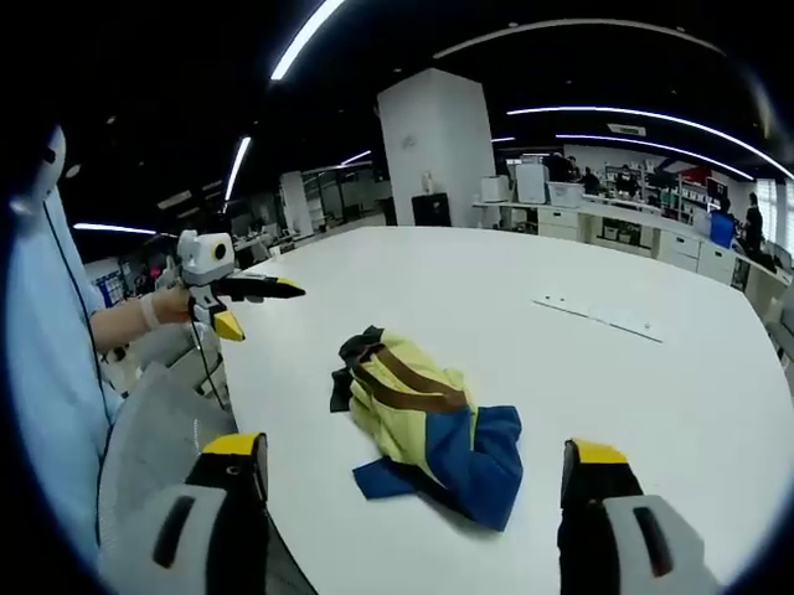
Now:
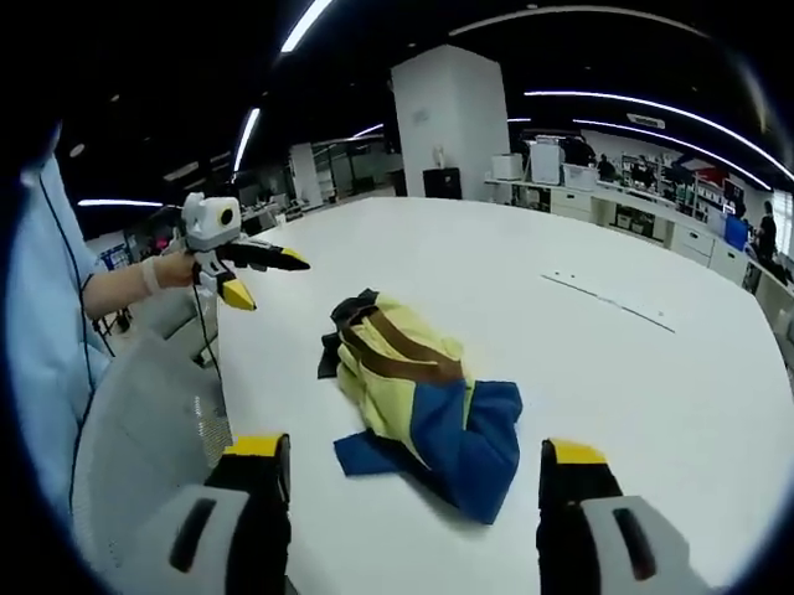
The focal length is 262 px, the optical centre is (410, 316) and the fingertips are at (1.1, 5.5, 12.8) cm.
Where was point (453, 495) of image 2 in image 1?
[467, 509]
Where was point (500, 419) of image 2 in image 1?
[503, 439]
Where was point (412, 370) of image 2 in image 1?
[421, 401]
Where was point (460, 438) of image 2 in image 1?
[469, 459]
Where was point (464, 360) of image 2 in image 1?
[466, 388]
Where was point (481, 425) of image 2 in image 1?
[487, 446]
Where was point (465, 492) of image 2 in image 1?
[478, 506]
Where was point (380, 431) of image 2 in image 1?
[396, 458]
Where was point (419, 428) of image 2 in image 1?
[433, 452]
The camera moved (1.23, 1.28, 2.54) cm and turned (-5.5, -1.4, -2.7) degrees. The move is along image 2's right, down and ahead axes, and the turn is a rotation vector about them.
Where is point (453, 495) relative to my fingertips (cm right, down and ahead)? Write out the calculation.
Match in image 1: (467, 509)
Lens distortion: too large to triangulate
Depth by eye ~ 15.5 cm
Right of the camera ~ 3.1 cm
Down from the camera ~ 12.9 cm
Offset = (right, down, depth) - fingertips = (3.1, 12.9, 15.5) - (1.1, 5.5, 12.8) = (2.0, 7.4, 2.7) cm
Between the fingers? no
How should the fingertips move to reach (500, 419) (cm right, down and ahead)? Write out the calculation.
Match in image 1: (503, 439)
Lens distortion: too large to triangulate
Depth by eye ~ 19.8 cm
Right of the camera ~ 7.6 cm
Down from the camera ~ 8.7 cm
Offset = (right, down, depth) - fingertips = (7.6, 8.7, 19.8) - (1.1, 5.5, 12.8) = (6.5, 3.2, 7.0) cm
Between the fingers? no
